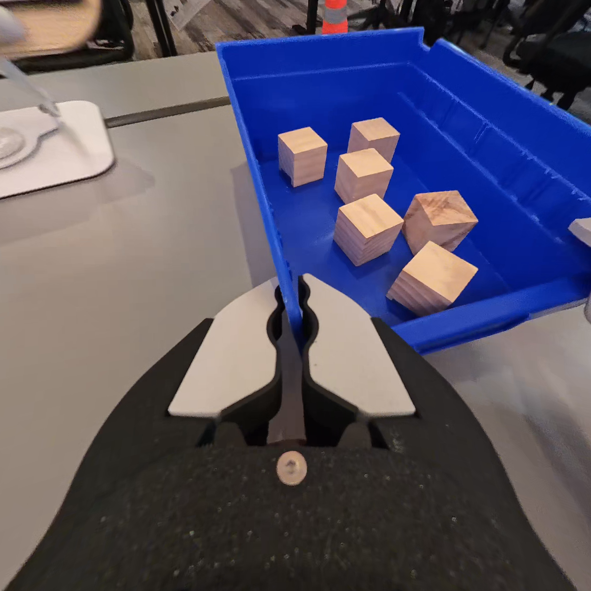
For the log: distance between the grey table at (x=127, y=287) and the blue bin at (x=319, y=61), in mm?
I'd say 288 mm.
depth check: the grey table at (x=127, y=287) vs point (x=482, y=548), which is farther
I'd go with the grey table at (x=127, y=287).
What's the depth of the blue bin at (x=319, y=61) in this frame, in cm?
The camera is 24.9 cm from the blue bin at (x=319, y=61).
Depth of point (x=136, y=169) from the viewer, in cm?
Looks like 29.0 cm.
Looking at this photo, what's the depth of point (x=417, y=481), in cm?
Approximately 4.7 cm.
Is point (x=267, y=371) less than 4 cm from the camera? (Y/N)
N.
